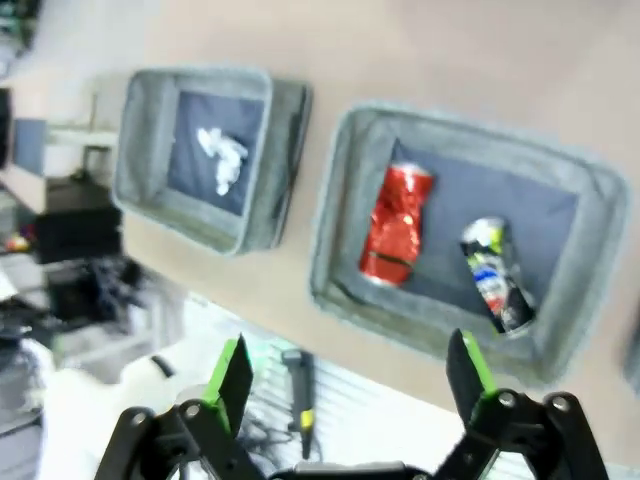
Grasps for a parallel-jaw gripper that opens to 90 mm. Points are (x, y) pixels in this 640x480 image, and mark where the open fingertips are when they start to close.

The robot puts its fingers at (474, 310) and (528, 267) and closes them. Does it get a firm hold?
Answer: Yes

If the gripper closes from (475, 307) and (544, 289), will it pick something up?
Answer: Yes

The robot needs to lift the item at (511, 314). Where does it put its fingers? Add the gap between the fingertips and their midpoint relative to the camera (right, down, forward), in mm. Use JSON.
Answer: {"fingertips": [[469, 285], [523, 263]], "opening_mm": 60, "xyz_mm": [180, 25, 338]}

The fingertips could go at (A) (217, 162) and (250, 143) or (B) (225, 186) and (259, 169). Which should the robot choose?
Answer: A

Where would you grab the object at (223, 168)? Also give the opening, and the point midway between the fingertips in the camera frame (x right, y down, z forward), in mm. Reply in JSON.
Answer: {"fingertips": [[221, 126], [241, 181]], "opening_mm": 89, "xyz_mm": [-120, -134, 491]}

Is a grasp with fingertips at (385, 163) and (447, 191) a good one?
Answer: No

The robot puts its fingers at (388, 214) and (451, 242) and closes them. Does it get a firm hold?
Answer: No

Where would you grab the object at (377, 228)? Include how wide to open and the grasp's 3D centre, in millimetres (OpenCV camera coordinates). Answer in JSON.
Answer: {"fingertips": [[367, 215], [434, 232]], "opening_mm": 78, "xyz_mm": [88, -28, 386]}

